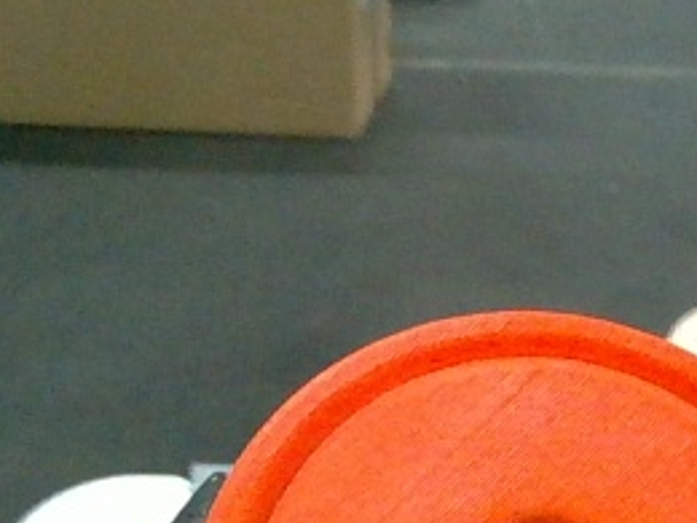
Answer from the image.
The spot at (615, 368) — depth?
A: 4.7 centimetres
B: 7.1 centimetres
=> B
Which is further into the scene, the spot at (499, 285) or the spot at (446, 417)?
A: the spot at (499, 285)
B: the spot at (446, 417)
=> A
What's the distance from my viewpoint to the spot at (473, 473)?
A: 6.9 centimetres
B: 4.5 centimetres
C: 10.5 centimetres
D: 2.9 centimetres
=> A
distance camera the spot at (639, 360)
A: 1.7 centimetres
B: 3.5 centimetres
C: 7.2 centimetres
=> C
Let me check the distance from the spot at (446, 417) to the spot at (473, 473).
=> 0.4 centimetres
